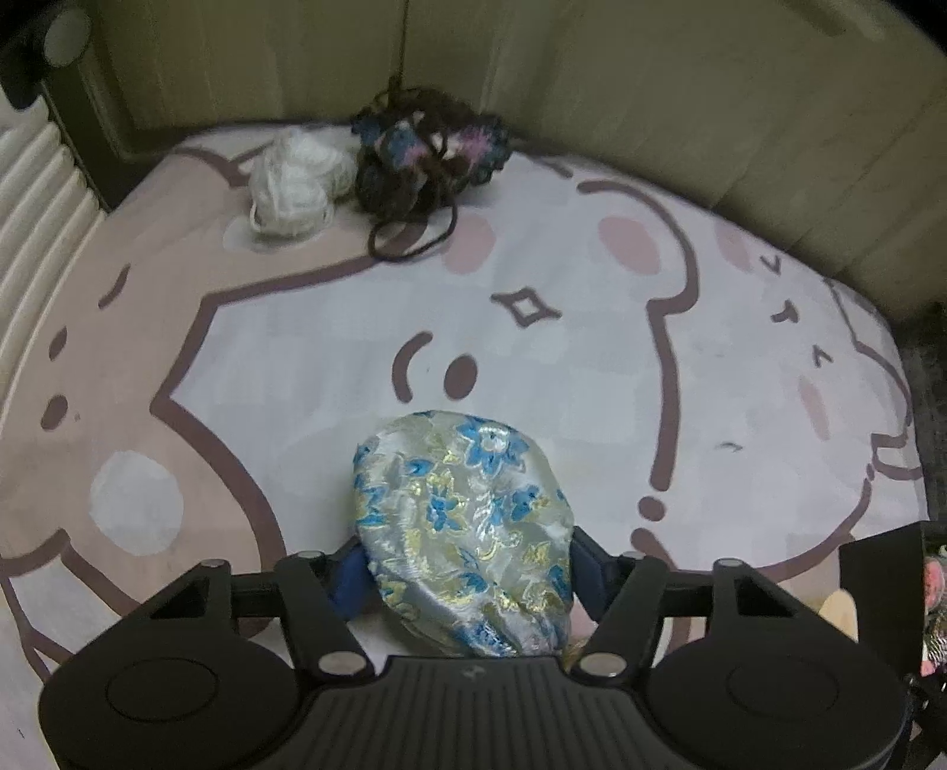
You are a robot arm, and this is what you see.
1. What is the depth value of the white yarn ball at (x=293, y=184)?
about 190 mm
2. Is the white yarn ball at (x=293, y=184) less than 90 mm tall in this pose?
yes
